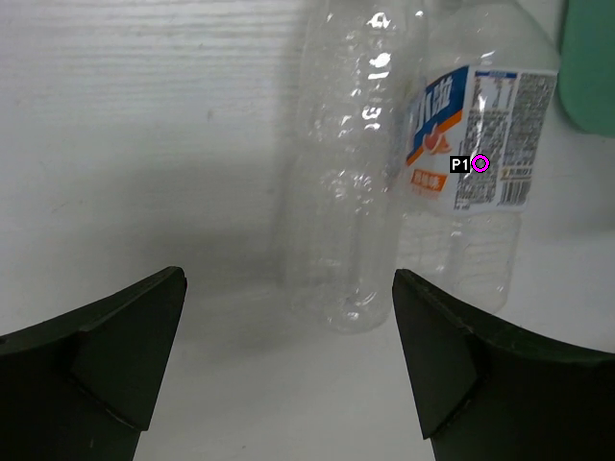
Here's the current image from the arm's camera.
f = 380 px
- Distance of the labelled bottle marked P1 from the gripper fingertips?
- 11.5 cm
